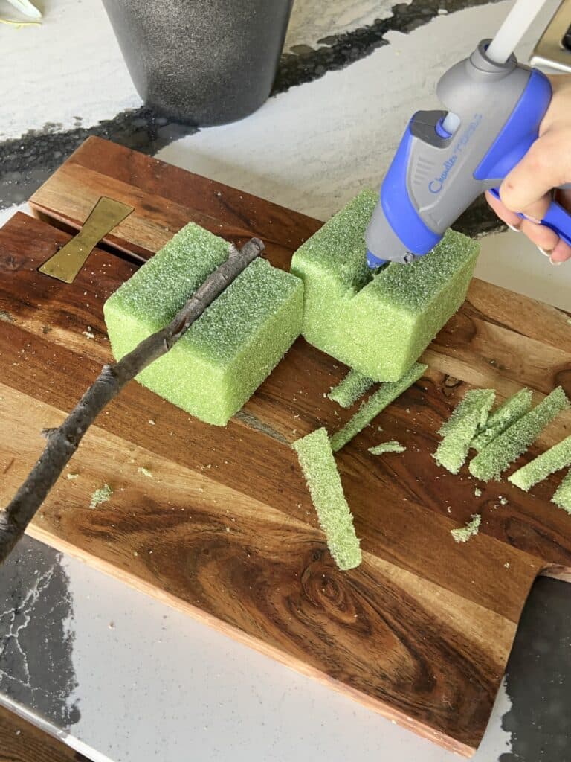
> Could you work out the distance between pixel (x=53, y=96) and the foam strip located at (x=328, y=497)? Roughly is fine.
376mm
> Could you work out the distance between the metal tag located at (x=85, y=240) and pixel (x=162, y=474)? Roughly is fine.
154mm
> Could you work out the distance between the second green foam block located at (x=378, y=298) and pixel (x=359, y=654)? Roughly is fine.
170mm
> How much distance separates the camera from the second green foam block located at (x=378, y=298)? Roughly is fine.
536mm
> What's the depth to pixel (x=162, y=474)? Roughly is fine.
534mm
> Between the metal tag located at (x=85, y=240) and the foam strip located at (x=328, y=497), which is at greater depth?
The metal tag
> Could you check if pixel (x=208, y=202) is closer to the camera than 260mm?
Nope
